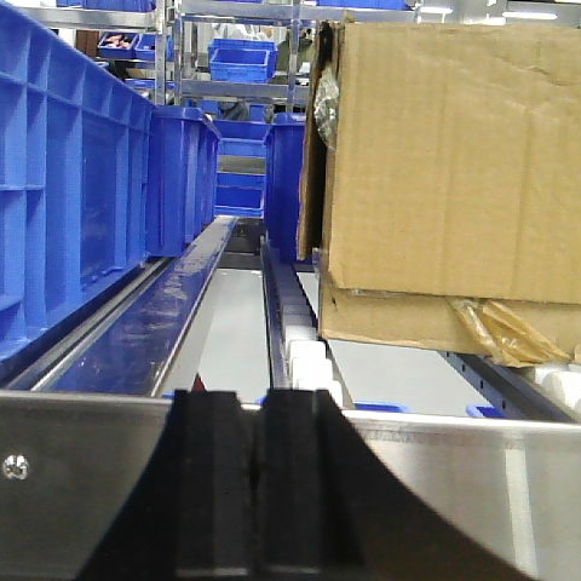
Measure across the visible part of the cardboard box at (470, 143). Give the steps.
Real span ~ 19.0 cm
Opposite edges: (467, 352), (473, 26)
Apparent span = sqrt((473 - 467)**2 + (352 - 26)**2) = 326 px
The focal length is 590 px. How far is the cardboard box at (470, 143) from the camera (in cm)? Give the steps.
Depth = focal length * real span / apparent span = 590 * 19.0 / 326 = 34.4 cm
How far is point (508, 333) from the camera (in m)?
0.360
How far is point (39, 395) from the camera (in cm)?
20.1
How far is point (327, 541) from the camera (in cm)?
7.7
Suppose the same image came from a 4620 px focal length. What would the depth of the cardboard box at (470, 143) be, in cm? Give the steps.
Depth = focal length * real span / apparent span = 4620 * 19.0 / 326 = 269.3 cm
